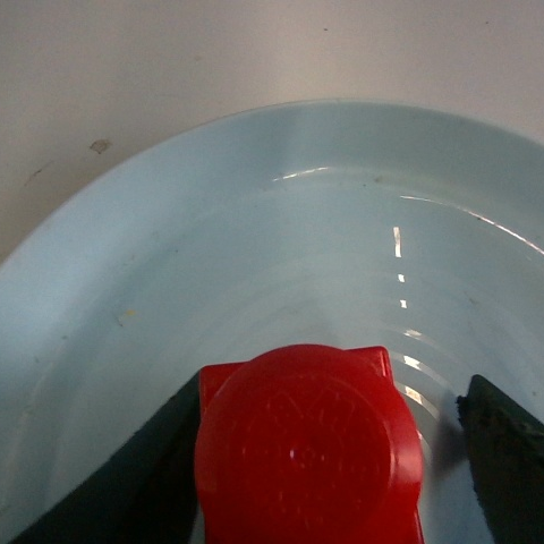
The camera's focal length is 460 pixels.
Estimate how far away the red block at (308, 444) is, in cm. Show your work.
Actual size ≈ 3.4 cm
Edge pixels: (195, 444), (421, 444)
Size in pixels = 421 - 195 = 226 px
Distance from the camera = focal length * actual size / size in pixels = 460 * 3.4 / 226 = 6.9 cm
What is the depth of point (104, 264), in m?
0.116
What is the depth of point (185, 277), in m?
0.120
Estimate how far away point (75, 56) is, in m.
0.158
